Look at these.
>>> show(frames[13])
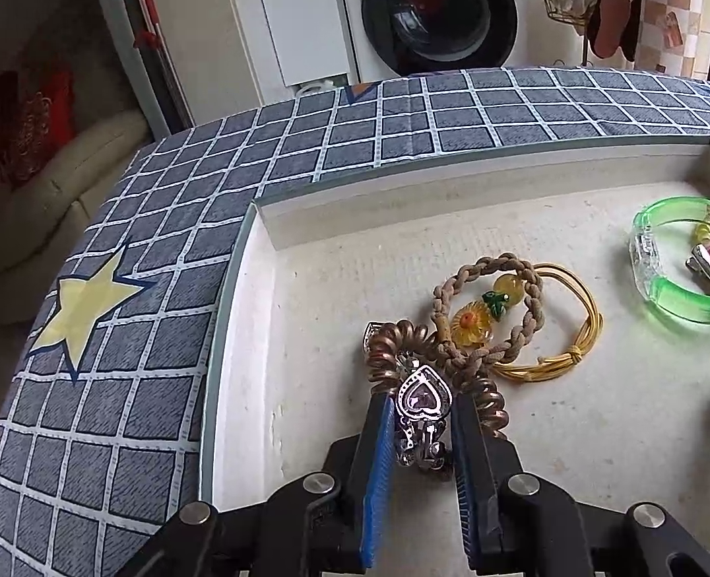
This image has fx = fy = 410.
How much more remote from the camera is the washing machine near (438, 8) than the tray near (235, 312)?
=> Roughly 813 millimeters.
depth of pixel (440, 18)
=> Looks like 1001 millimeters.
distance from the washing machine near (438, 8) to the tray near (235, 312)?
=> Roughly 1197 millimeters.
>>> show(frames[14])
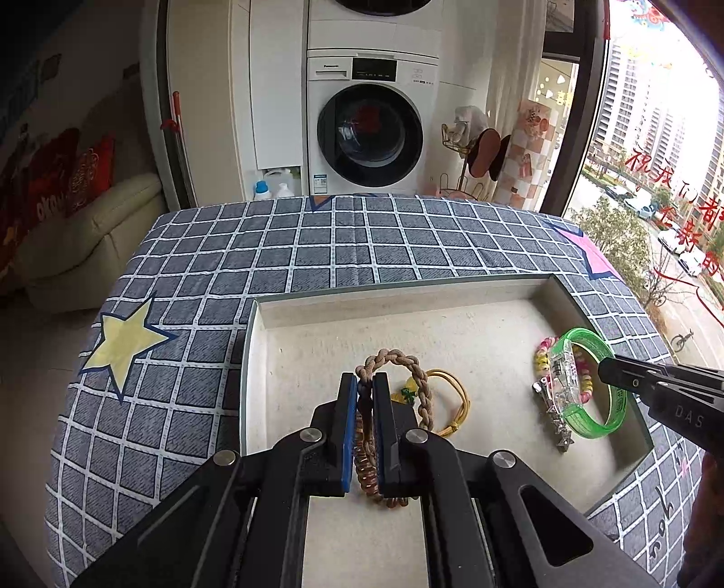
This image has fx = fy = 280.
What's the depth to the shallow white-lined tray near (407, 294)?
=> About 226 millimeters.
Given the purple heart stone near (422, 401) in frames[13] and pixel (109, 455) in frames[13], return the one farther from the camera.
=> Probably pixel (109, 455) in frames[13].
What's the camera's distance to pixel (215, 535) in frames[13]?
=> 65 millimeters from the camera.
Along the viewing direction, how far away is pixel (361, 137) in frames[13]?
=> Estimated at 305 millimeters.
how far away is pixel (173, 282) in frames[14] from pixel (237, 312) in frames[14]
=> ~108 millimeters
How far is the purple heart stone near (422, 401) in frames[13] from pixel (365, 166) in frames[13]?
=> My estimate is 192 millimeters.
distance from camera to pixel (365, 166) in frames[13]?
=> Pixel (365, 166) in frames[13] sits about 273 millimeters away.
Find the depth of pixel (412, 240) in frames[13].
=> Estimated at 205 millimeters.
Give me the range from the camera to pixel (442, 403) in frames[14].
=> About 183 millimeters.
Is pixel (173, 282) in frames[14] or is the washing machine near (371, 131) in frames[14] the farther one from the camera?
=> The washing machine near (371, 131) in frames[14] is farther.
